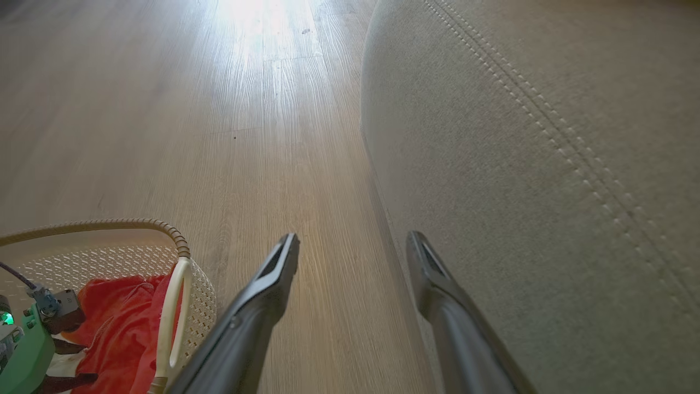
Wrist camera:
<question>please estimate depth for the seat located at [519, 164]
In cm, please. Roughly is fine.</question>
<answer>About 15cm</answer>
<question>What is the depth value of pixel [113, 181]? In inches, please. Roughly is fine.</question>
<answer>About 21in</answer>
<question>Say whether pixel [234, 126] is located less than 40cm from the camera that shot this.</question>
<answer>No</answer>
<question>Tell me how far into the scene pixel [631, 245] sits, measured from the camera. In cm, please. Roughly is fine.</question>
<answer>About 11cm</answer>
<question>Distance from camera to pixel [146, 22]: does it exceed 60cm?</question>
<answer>Yes</answer>
